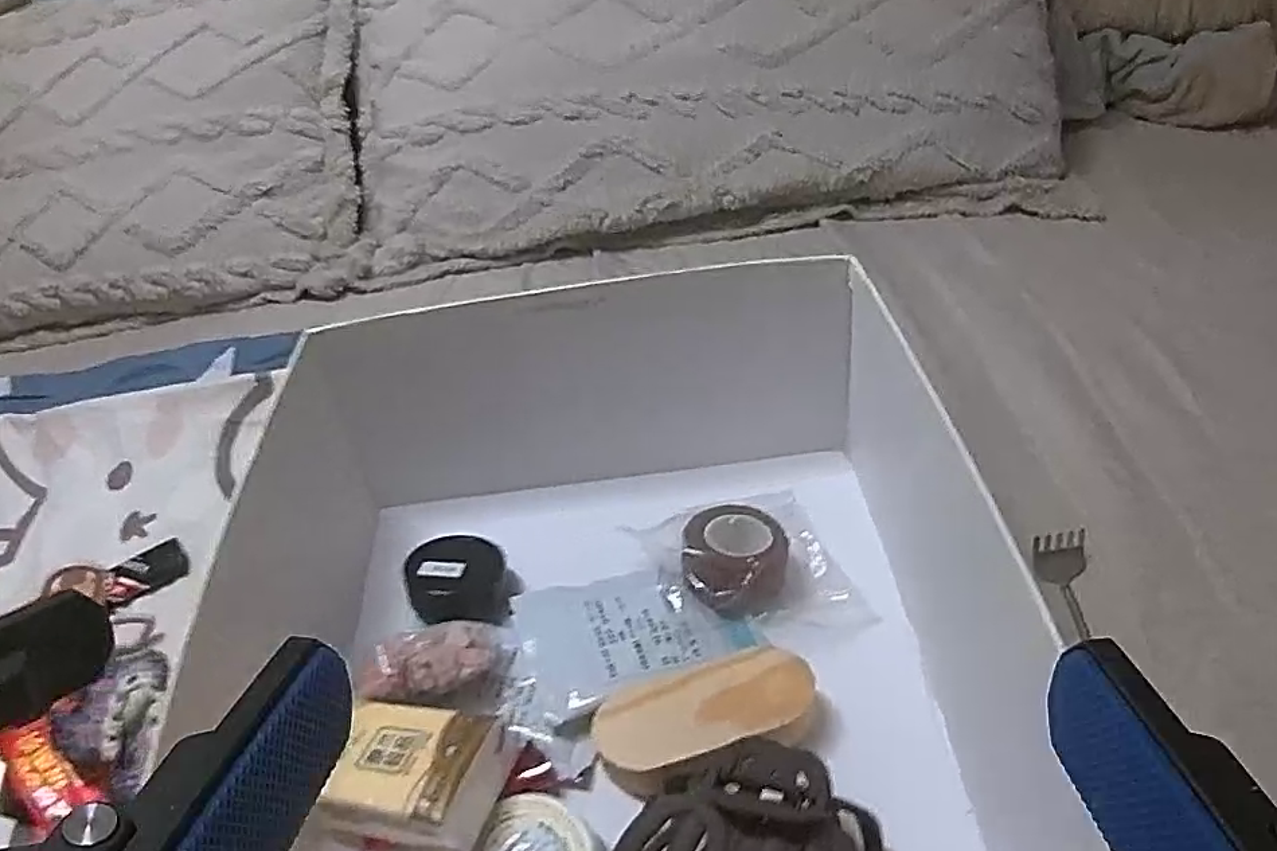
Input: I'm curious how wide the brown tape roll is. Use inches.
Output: approximately 1.7 inches
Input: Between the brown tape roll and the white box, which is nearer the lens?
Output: the brown tape roll
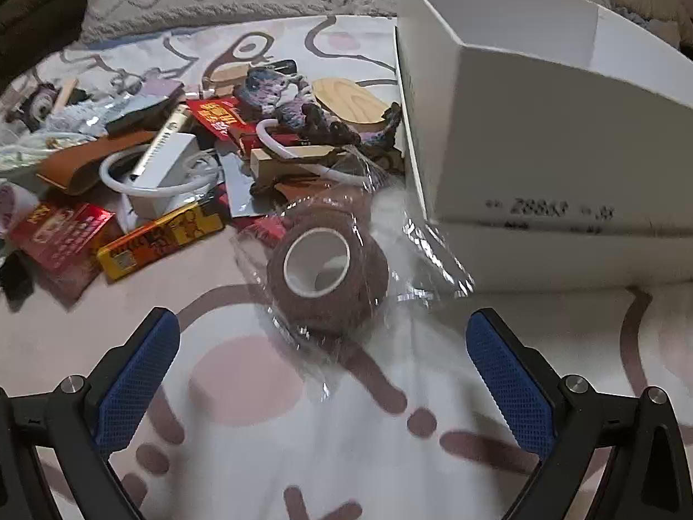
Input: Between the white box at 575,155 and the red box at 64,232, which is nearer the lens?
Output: the white box
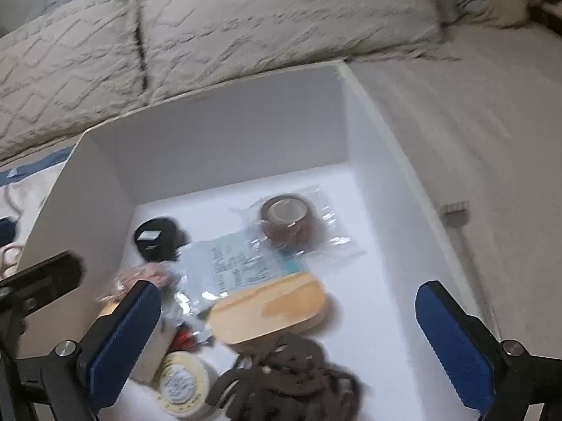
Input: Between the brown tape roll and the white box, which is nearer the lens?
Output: the brown tape roll
